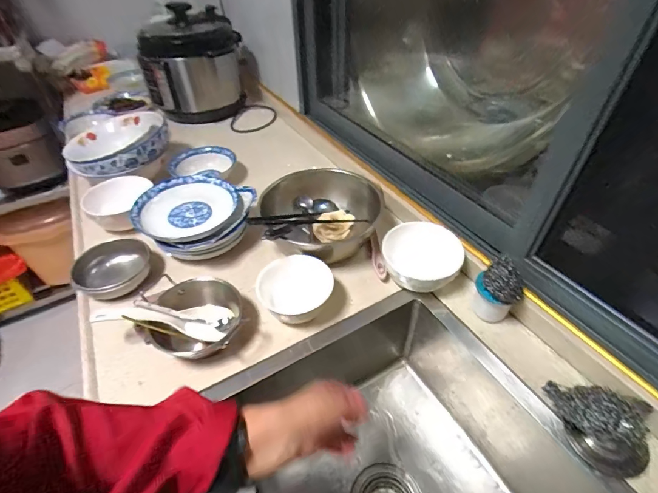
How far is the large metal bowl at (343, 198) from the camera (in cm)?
67.3
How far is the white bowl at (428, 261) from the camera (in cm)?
58.7
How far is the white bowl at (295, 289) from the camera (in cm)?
56.3
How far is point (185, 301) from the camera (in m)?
0.499
